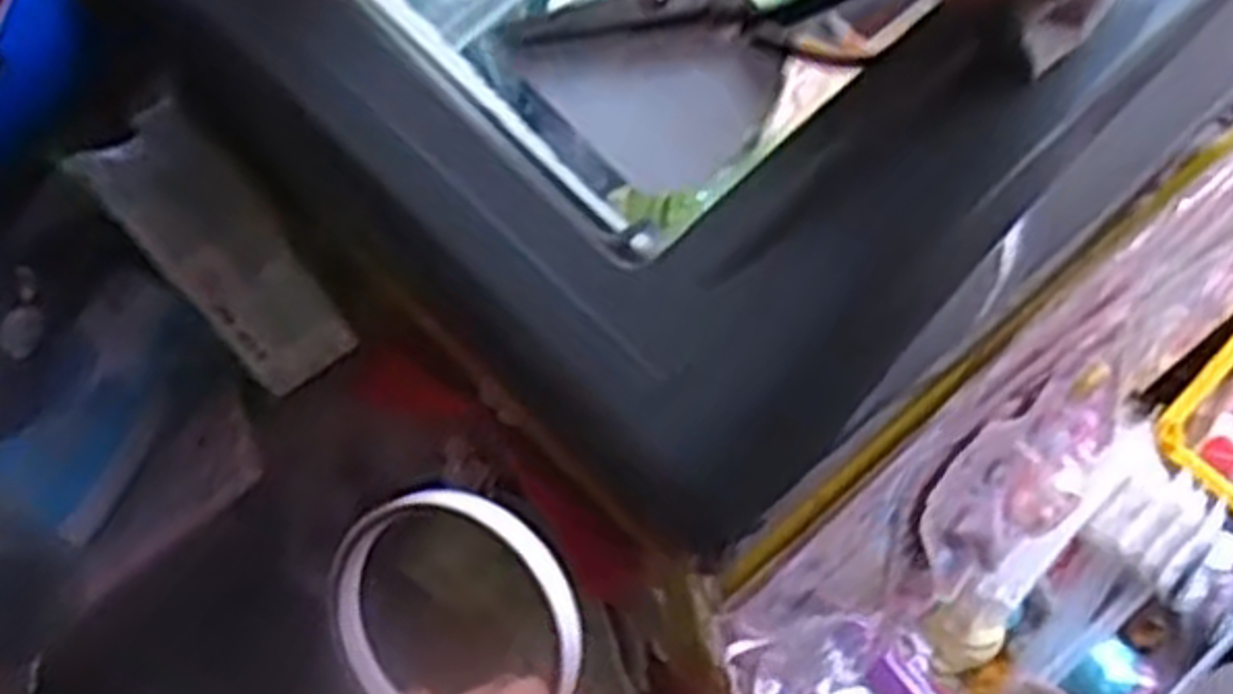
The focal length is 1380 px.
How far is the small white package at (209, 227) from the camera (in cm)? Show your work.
Endpoints: (133, 119), (347, 355)
Actual size ≈ 13.5 cm
Size in the image = √((347 − 133)² + (355 − 119)²) = 319 px
Distance from the camera = focal length × actual size ÷ size in the image = 1380 × 13.5 ÷ 319 = 58.4 cm
